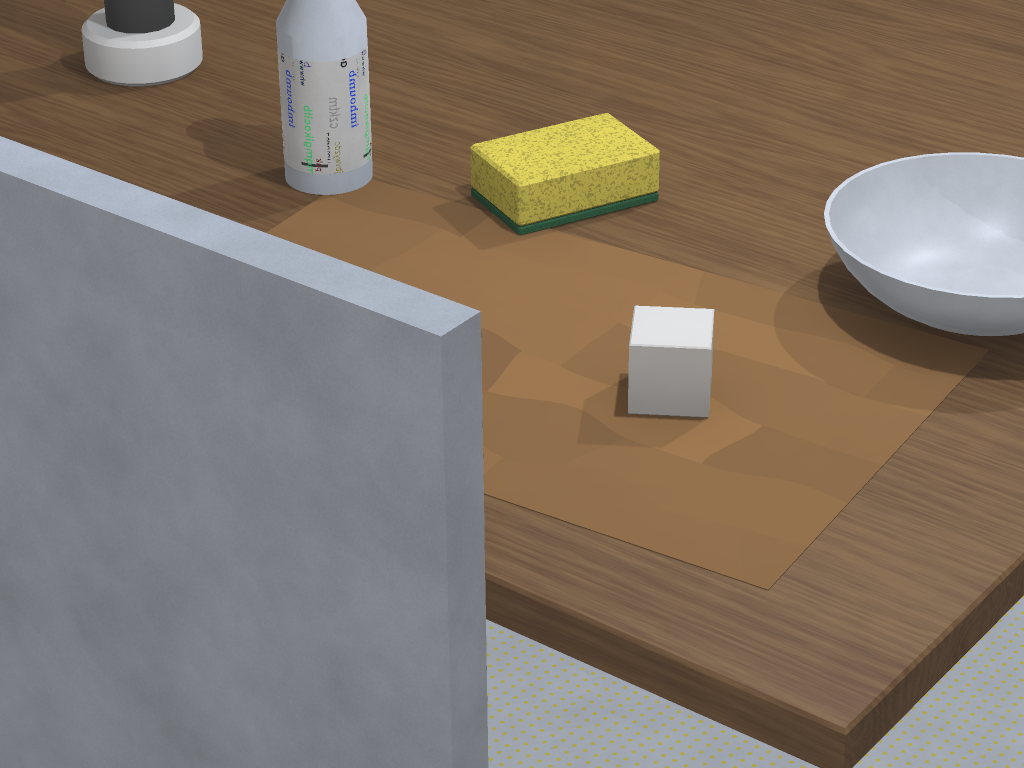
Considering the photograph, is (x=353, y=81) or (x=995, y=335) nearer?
(x=995, y=335)

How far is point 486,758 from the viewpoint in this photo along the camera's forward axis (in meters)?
0.88

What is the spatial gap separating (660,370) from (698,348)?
2.6cm

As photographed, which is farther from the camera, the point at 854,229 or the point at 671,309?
the point at 854,229

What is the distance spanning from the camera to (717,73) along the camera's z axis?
1.82 meters

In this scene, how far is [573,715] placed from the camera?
2650 mm

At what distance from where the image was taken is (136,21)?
1.79 m

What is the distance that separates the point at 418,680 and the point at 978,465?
58.6cm

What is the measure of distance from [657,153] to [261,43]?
392 millimetres

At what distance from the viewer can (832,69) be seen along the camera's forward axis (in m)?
1.82

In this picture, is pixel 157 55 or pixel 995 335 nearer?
pixel 995 335

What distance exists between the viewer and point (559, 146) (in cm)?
162.4

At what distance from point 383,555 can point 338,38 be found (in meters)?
0.81

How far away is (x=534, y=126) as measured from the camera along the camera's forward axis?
174.0 centimetres

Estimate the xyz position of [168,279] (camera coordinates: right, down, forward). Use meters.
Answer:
(-0.116, -0.035, 0.843)

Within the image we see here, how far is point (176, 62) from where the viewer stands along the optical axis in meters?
1.80

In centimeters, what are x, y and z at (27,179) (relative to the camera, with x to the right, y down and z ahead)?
(-16.8, -7.1, 87.0)

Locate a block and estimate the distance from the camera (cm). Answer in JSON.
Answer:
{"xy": [670, 361], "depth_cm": 138.6}
